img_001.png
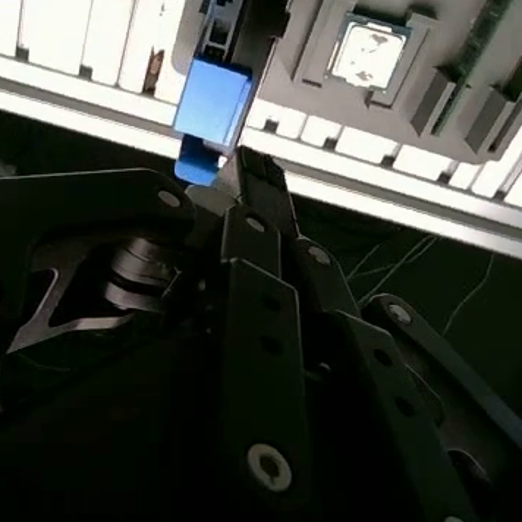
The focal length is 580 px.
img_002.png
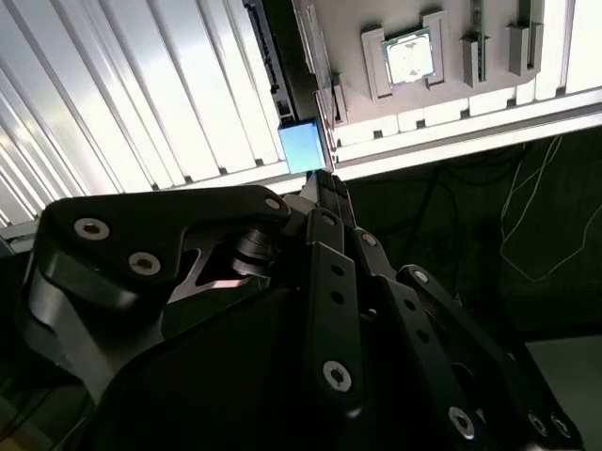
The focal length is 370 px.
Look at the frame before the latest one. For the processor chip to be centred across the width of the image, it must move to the left.
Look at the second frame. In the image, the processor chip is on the right.
